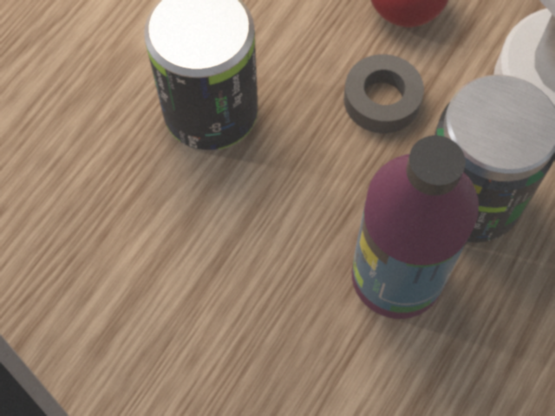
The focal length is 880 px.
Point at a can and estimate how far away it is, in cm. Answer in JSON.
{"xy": [204, 70], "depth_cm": 57.2}
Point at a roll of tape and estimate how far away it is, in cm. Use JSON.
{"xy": [388, 74], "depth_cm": 68.3}
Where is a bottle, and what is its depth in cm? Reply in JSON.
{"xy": [414, 228], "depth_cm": 49.3}
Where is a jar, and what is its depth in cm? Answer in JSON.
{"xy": [501, 146], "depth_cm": 54.3}
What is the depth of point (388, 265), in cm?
53.3
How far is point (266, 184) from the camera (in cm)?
65.8
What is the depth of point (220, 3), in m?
0.59
